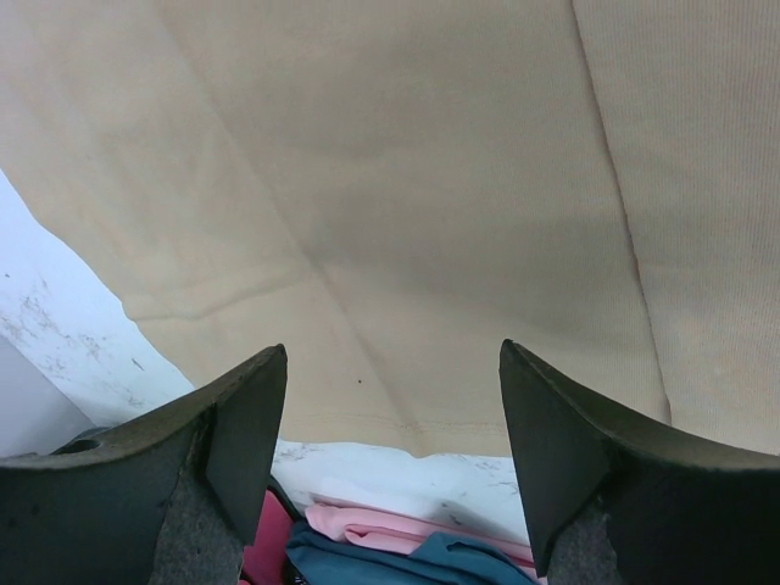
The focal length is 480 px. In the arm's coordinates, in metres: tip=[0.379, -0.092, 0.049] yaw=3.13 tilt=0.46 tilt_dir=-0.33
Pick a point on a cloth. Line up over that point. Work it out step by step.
Cloth: pixel (447, 560)
Where the gripper would land: (434, 284)
Gap right in the image ≈ 0.027 m
Gap up in the image ≈ -0.190 m
Image right, in the arm's axes = (cos(yaw), sin(yaw)) = (cos(3.13), sin(3.13)) = (-1.000, 0.012)
Image up, in the arm's axes = (-sin(yaw), cos(yaw)) = (-0.012, -1.000)
Move = gap right · image right + gap up · image up = 0.027 · (-1.000, 0.012) + (-0.190) · (-0.012, -1.000) = (-0.025, 0.190) m
New position = tip + move = (0.379, -0.092) + (-0.025, 0.190) = (0.354, 0.098) m
Length of the move = √((-0.025)² + 0.190²) = 0.192 m
Already lined up (within 0.02 m)? 0.192 ≥ 0.02, so no
